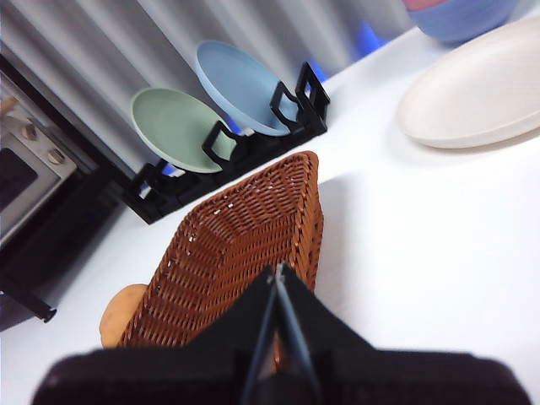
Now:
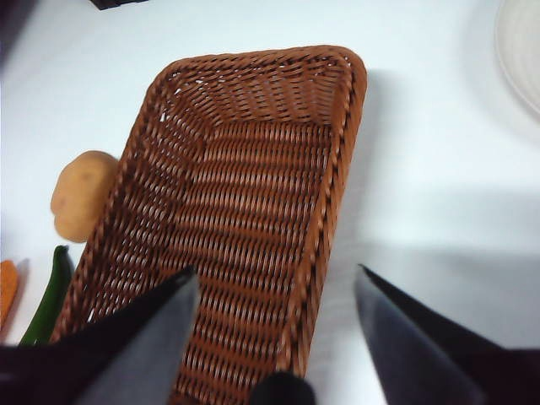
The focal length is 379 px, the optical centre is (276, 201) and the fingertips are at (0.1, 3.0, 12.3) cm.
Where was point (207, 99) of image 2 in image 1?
[222, 223]
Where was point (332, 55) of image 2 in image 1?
[295, 155]
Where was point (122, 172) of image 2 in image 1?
[159, 273]
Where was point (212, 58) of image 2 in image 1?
[222, 192]
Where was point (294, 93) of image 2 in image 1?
[278, 193]
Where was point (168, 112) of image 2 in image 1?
[194, 236]
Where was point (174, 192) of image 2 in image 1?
[199, 288]
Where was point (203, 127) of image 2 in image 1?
[221, 245]
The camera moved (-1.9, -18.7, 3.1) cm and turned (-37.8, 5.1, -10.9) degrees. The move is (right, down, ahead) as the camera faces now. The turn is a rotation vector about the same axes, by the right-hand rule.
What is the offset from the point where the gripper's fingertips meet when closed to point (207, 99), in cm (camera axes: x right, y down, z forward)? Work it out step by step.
In image 1: (222, 223)
Lens distortion: small
Corrected for the turn = (222, 223) rotated by (37.8, -5.1, 10.9) degrees = (194, -79)
Parallax in y = -79 - 99 = -178 px
Pixels from centre = -79 - 201 = -280 px
Depth = (focal length · move down - pixels from centre · move ahead) / parallax = (379 · (-18.7) - (-280) · 3.1) / (-178) = (-7087.3 - (-868)) / (-178) = -6219.3 / (-178) = 34.9 cm
Right of the camera = (x - centre x) · depth / focal length = (207 - 276) · 34.9 / 379 = -6.4 cm
Down from the camera = (y - centre y) · depth / focal length = (99 - 201) · 34.9 / 379 = -9.4 cm
Offset = (right, down, depth) - fingertips = (-6.4, -9.4, 34.9) - (0.1, 3.0, 12.3) = (-6.5, -12.4, 22.6) cm
If I closed now, would that point be between the fingertips? no
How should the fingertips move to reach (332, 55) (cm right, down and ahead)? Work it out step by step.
In image 1: (295, 155)
Lens distortion: small
Corrected for the turn = (295, 155) rotated by (37.8, -5.1, 10.9) degrees = (303, -168)
Parallax in y = -168 - 55 = -223 px
Pixels from centre = -168 - 201 = -369 px
Depth = (focal length · move down - pixels from centre · move ahead) / parallax = (379 · (-18.7) - (-369) · 3.1) / (-223) = (-7087.3 - (-1143.9)) / (-223) = -5943.4 / (-223) = 26.7 cm
Right of the camera = (x - centre x) · depth / focal length = (332 - 276) · 26.7 / 379 = 3.9 cm
Down from the camera = (y - centre y) · depth / focal length = (55 - 201) · 26.7 / 379 = -10.3 cm
Offset = (right, down, depth) - fingertips = (3.9, -10.3, 26.7) - (0.1, 3.0, 12.3) = (3.8, -13.3, 14.4) cm
If I closed now, would that point be between the fingertips? no
